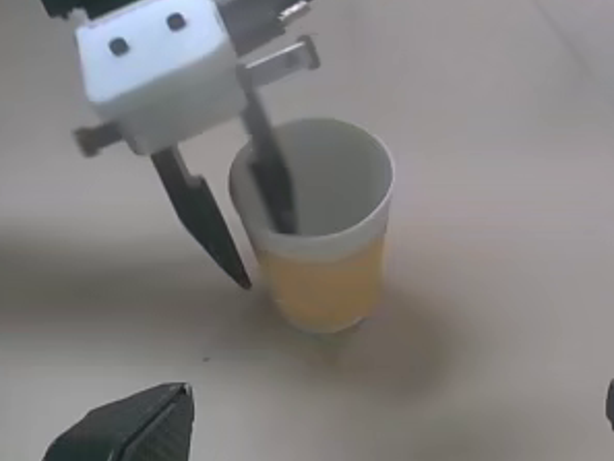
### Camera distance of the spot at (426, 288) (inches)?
Looks like 16.6 inches.

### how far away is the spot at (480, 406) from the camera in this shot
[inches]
14.7 inches.

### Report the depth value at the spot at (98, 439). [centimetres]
Estimated at 7.8 centimetres.

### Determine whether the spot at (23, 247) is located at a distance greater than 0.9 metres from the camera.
No

